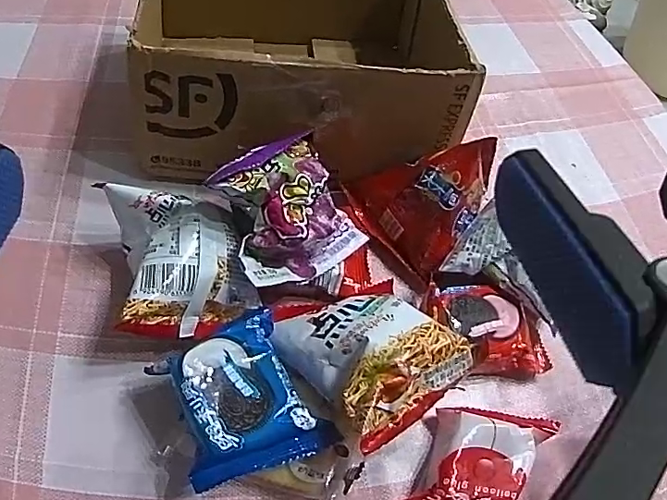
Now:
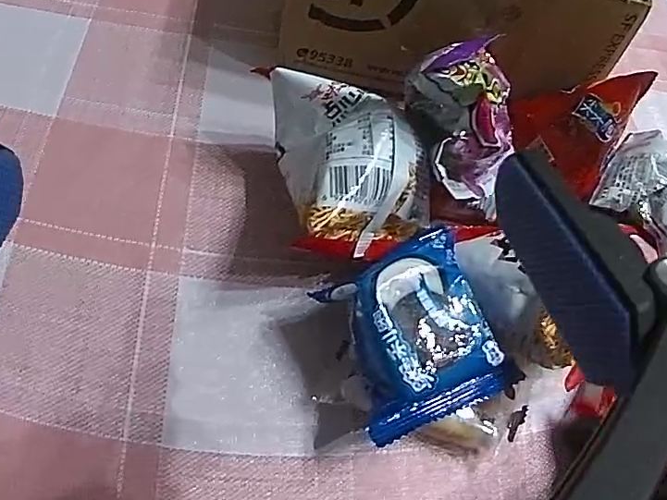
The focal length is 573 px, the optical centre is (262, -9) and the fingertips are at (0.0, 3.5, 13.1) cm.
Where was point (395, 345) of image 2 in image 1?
[201, 410]
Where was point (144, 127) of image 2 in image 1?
[29, 234]
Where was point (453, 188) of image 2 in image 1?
[262, 276]
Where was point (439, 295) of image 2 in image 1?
[246, 369]
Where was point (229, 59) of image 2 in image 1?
[102, 168]
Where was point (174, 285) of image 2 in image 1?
[50, 362]
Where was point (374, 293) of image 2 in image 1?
[181, 368]
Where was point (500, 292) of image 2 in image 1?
[312, 365]
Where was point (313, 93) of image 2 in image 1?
[135, 203]
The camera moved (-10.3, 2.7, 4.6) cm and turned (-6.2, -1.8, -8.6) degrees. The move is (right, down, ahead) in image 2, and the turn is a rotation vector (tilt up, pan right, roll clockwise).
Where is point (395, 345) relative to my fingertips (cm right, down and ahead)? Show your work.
Same point in image 1: (201, 410)
Lens distortion: too large to triangulate
Estimated depth: about 19.2 cm
Right of the camera: about 5.3 cm
Down from the camera: about 14.1 cm
Offset = (right, down, depth) - fingertips = (5.3, 14.1, 19.2) - (0.0, 3.5, 13.1) = (5.3, 10.6, 6.1) cm
Between the fingers? no
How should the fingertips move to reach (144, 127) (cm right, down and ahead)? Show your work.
Same point in image 1: (29, 234)
Lens distortion: too large to triangulate
Estimated depth: about 32.9 cm
Right of the camera: about -7.0 cm
Down from the camera: about 8.1 cm
Offset = (right, down, depth) - fingertips = (-7.0, 8.1, 32.9) - (0.0, 3.5, 13.1) = (-7.0, 4.6, 19.8) cm
Between the fingers? no
